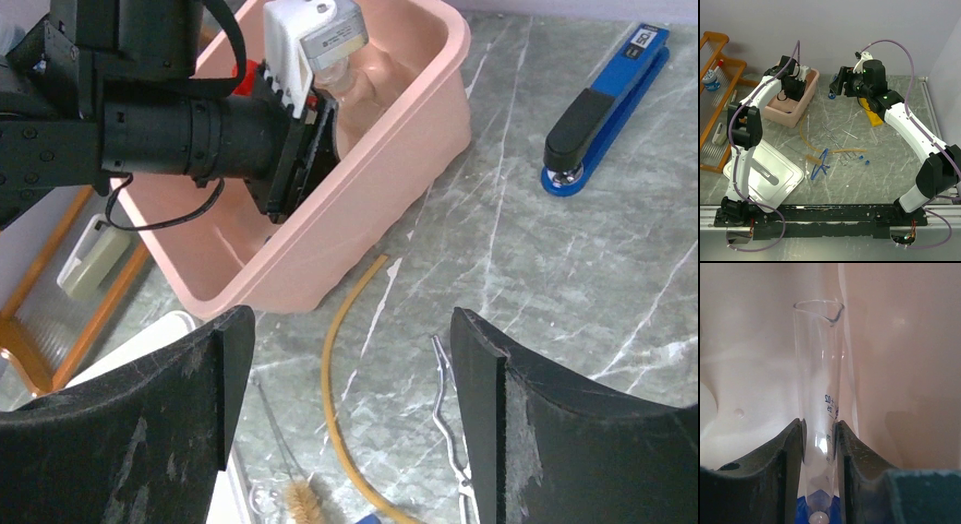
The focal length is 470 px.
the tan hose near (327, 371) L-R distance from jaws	1.4 in left.
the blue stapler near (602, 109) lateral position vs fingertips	7.1 in right.
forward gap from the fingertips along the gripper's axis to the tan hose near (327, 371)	5.0 in.
